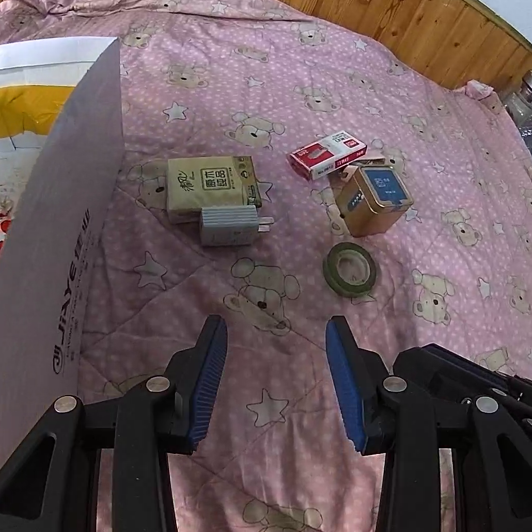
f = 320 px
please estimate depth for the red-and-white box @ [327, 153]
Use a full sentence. The range from the camera to the red-and-white box @ [327, 153] is 12 in.
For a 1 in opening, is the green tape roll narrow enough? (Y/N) N
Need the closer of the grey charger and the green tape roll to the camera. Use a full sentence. Of the grey charger and the green tape roll, the lower depth value goes to the grey charger.
